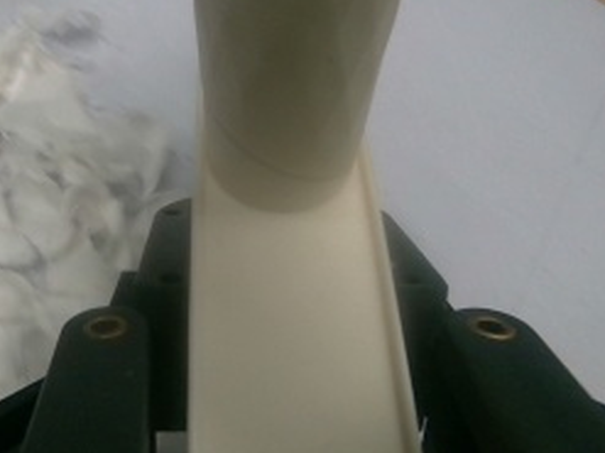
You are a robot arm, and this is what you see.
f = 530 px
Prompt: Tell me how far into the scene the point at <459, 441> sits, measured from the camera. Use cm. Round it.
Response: 7 centimetres

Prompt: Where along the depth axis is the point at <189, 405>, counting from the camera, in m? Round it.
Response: 0.07 metres

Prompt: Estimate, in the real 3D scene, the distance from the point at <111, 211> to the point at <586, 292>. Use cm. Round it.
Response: 17 centimetres

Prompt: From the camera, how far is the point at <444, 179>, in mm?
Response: 212 millimetres

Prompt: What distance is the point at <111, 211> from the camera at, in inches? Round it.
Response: 6 inches

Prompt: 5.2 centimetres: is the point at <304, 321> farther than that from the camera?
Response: yes

